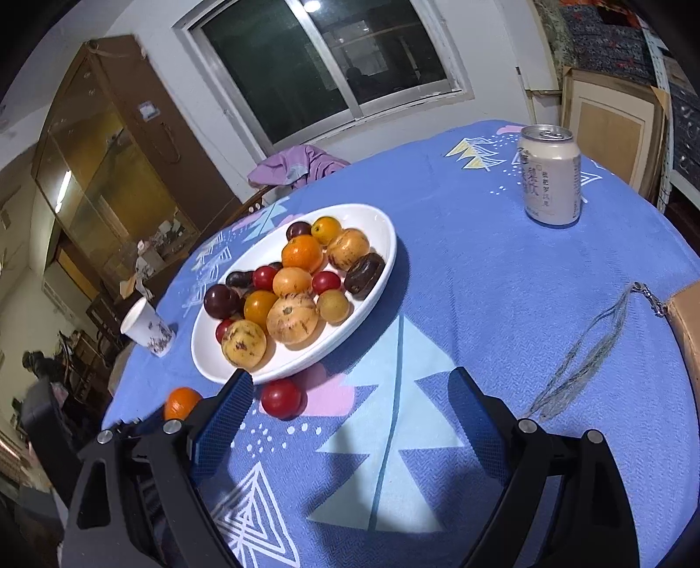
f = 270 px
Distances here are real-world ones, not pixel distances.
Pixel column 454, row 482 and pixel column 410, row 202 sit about 32 centimeters from each other.
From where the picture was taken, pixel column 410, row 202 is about 33 centimeters away.
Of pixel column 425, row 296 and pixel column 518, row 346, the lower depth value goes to pixel column 518, row 346.
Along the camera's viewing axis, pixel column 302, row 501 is 14 centimeters out.
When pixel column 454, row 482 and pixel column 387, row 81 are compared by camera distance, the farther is pixel column 387, row 81.
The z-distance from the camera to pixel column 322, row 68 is 99 centimeters.
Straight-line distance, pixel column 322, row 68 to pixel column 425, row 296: 141 centimeters.
